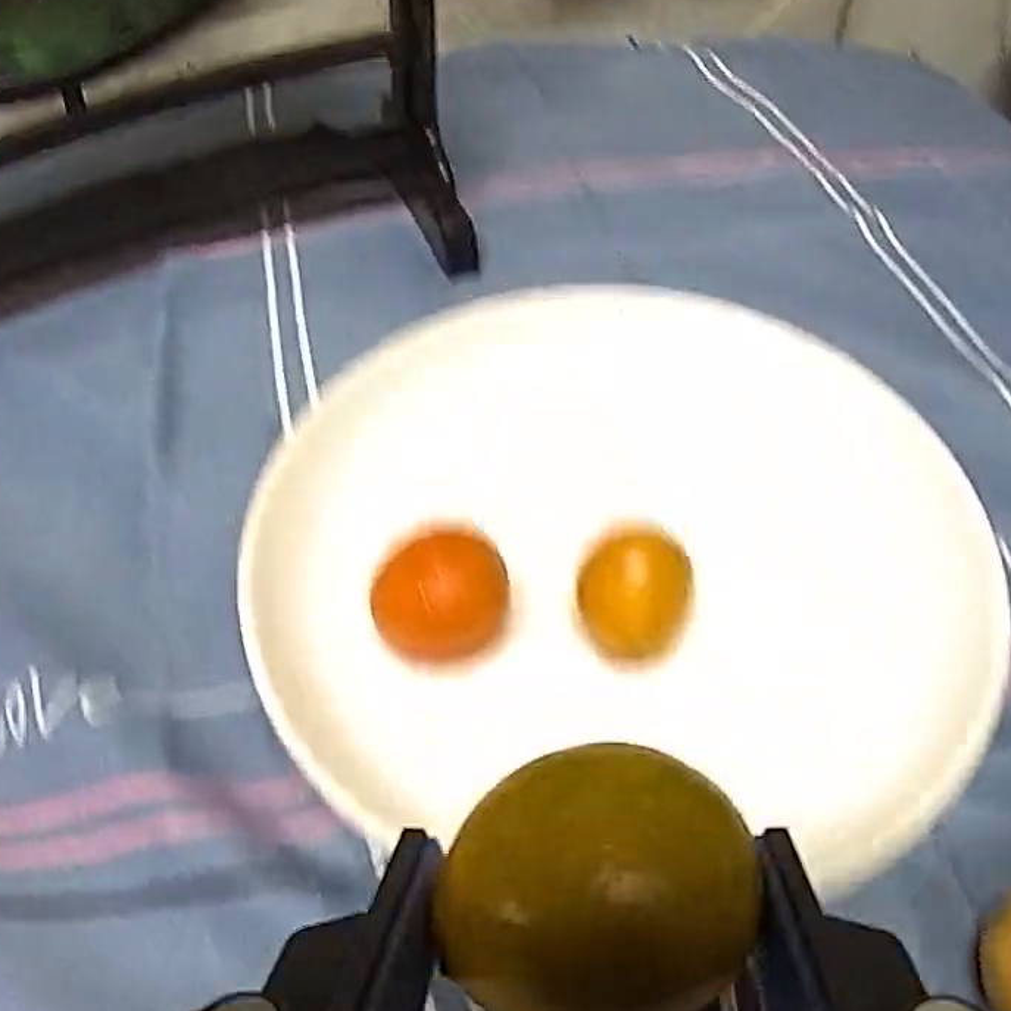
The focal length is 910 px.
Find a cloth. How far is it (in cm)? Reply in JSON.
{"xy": [3, 629], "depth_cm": 28.7}
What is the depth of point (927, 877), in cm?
26.1
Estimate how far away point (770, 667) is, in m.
0.299
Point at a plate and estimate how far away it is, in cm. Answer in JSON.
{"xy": [857, 452], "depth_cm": 33.9}
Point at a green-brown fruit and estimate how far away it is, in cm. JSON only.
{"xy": [599, 886], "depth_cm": 9.9}
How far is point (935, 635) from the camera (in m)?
0.298
